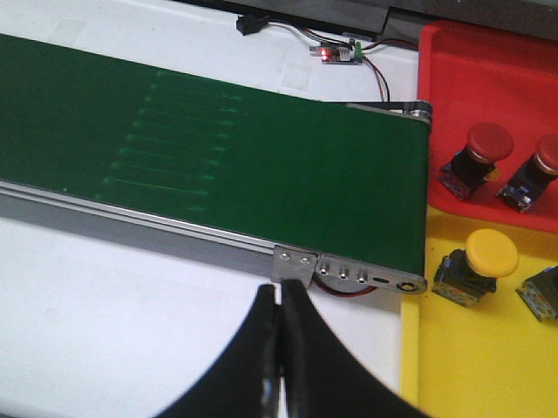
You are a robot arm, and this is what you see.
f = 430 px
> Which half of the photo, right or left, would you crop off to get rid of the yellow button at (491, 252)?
Right.
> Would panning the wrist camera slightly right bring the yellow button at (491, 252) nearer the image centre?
Yes.
